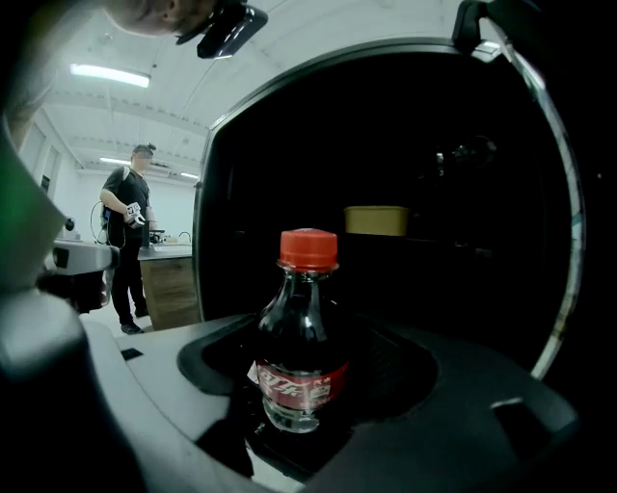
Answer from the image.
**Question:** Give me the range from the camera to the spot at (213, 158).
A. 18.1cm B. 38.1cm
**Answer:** A.

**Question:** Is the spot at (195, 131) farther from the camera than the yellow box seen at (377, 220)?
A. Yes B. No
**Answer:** A.

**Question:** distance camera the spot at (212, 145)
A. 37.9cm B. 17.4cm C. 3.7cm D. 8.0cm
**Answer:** B.

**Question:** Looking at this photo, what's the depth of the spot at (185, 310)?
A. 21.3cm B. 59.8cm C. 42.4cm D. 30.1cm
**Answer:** B.

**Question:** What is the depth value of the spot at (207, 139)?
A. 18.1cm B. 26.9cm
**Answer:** A.

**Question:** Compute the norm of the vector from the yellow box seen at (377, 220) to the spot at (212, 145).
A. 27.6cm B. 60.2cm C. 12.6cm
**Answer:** A.

